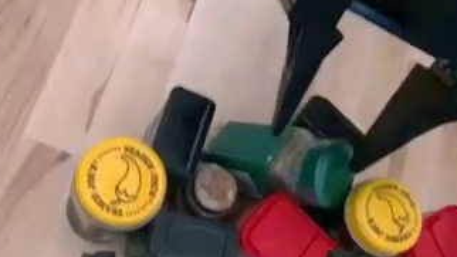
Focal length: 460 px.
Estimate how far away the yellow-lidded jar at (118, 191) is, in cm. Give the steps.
Physical size ≈ 4.8 cm
Endpoints: (74, 179), (163, 203)
Apparent size = √((163 - 74)² + (203 - 179)²) = 92 px
Depth = focal length × physical size / apparent size = 460 × 4.8 / 92 = 24.0 cm
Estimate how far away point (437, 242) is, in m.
0.33
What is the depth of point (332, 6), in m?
0.22
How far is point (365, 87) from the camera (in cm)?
43.5
